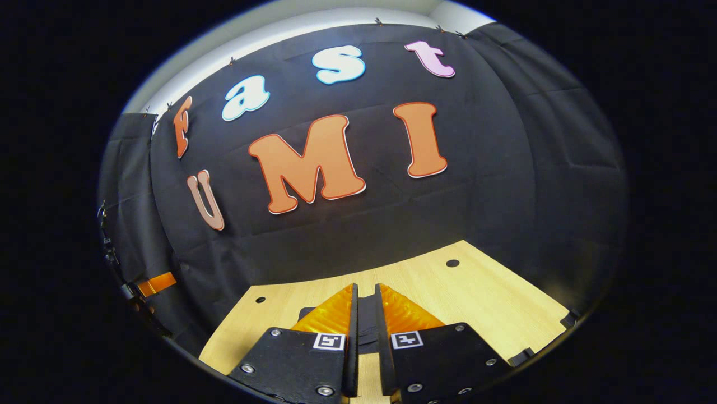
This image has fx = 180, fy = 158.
Give me the range from the camera to the spot at pixel <369, 255>. Roughly is fine. Tell me briefly. Approximately 30 inches.
Range to the spot at pixel <228, 127>? Roughly is fine. Tell me briefly. Depth: 20 inches.
From this vantage point, how far off is the spot at pixel <258, 280>? Roughly is fine. Tell me briefly. Approximately 29 inches.
How far away from the viewer does the spot at pixel <397, 192> sit? Roughly is fine. Tell me briefly. I'd estimate 27 inches.
How much distance separates the camera from the spot at pixel <441, 165>? Roughly is fine. Tell me briefly. Looks like 27 inches.
Do you think the spot at pixel <402, 226> or the spot at pixel <271, 100> is closer to the camera? Tell me briefly. Pretty sure it's the spot at pixel <271, 100>.
What's the distance between the spot at pixel <228, 127> and the spot at pixel <369, 255>? Roughly is fine. Tell me briefly. Roughly 34 inches.
distance the spot at pixel <441, 165> and the spot at pixel <258, 280>
Roughly is fine. Tell me briefly. Somewhere around 41 inches.
